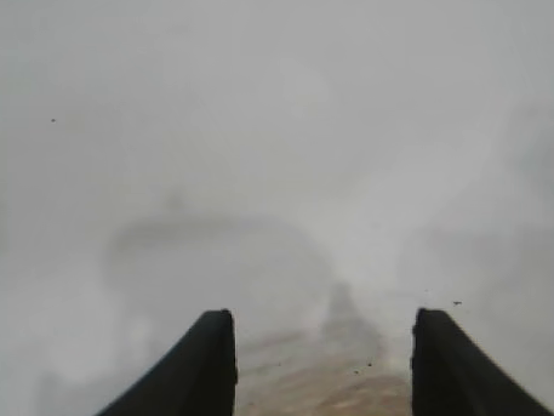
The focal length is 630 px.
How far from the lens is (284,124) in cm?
24.8

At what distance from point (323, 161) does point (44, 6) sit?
13.1cm

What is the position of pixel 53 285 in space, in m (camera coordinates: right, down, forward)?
(-0.083, 0.029, 0.243)

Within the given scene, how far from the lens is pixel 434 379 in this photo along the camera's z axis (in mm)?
102

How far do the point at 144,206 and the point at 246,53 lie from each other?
0.073 meters

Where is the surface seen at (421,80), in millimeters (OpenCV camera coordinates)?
(58, -51, 248)

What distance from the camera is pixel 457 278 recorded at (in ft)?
0.764

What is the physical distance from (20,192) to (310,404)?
13.7 cm

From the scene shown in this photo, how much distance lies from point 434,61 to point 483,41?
0.021m

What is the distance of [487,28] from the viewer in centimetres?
25.0

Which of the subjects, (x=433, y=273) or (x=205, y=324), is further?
(x=433, y=273)

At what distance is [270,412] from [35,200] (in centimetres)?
12.0

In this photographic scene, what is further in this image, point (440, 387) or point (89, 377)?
point (89, 377)

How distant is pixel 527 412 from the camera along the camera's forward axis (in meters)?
0.082

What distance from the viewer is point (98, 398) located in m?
0.234

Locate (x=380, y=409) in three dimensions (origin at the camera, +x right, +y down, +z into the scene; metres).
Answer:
(0.038, 0.074, 0.227)

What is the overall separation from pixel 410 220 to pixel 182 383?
16.1 centimetres

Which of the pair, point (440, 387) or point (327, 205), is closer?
point (440, 387)

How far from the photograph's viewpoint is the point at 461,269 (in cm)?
23.3

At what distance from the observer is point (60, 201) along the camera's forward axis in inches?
9.78

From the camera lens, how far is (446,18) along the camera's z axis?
0.252 metres
